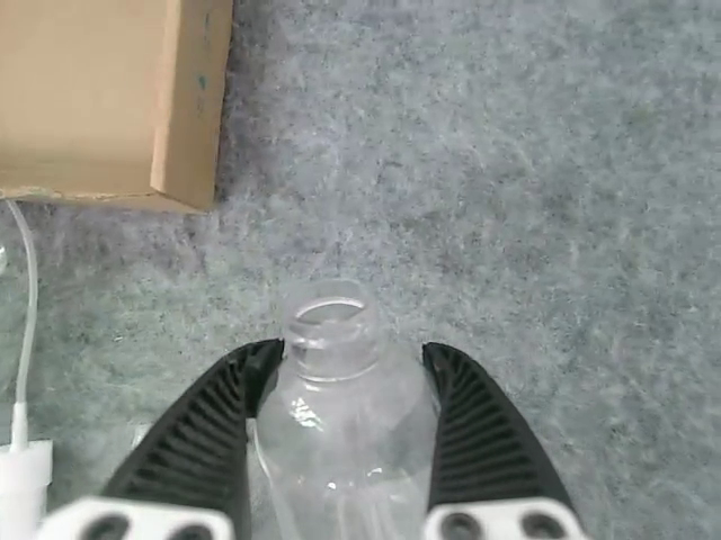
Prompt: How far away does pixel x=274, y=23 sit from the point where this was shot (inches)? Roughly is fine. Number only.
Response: 9

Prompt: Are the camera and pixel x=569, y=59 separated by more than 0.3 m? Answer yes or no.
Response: no

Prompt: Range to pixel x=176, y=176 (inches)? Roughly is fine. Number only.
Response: 7

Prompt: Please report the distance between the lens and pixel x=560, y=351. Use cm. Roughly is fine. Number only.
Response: 22

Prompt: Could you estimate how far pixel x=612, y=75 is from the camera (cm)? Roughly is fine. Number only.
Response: 22

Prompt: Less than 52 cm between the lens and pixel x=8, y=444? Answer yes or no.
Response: yes

